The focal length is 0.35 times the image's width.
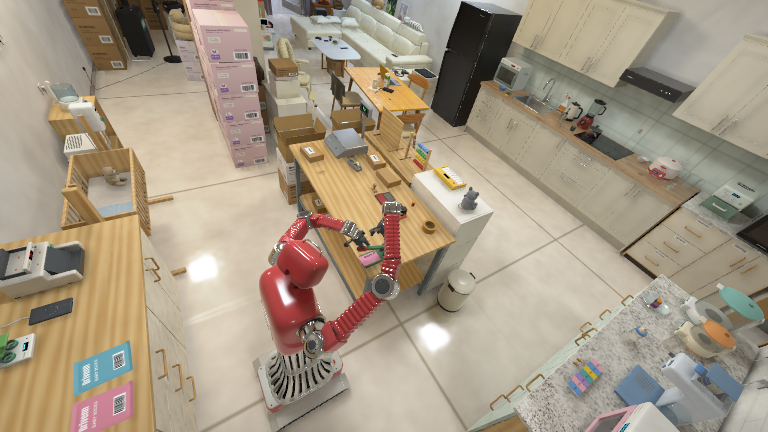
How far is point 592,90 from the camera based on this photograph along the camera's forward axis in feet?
12.779

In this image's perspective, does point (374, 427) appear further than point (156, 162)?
No

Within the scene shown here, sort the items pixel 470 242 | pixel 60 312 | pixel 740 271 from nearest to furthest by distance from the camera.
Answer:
pixel 60 312 → pixel 470 242 → pixel 740 271

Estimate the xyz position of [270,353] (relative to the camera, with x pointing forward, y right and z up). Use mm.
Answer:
(2101, -828, -1004)

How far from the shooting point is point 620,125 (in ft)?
12.274

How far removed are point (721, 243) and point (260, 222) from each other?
183.29 inches

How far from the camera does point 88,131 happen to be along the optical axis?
7.483 feet

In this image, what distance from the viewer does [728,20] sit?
279.9 centimetres

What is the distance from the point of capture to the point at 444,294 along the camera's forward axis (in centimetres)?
261.9

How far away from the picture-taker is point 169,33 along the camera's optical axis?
6199 mm

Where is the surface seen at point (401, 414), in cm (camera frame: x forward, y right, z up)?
(208.4, 12.7, -143.7)

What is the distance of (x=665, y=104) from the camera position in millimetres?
3332

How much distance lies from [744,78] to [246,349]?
491.1 centimetres

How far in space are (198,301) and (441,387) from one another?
82.64 inches

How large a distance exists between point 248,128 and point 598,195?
438.0cm

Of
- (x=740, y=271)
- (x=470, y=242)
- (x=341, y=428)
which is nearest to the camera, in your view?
(x=341, y=428)

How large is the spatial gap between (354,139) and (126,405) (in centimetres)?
228.9

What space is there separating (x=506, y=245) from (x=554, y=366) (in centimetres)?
168.8

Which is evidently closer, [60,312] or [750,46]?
[60,312]

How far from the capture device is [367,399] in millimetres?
2114

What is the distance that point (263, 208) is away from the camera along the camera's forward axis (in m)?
3.220

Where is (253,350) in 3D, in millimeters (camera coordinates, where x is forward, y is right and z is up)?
(2215, -1004, -1035)
